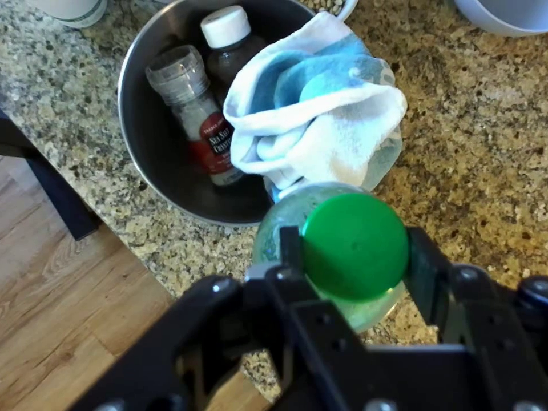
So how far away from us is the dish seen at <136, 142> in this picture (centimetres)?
32.6 centimetres.
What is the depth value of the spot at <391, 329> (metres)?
0.493 metres.
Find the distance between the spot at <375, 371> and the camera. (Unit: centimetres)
7.7 centimetres.
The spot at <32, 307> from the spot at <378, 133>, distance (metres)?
1.358 metres.
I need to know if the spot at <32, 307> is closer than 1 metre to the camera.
No.
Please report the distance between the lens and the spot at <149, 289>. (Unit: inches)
53.4 inches.
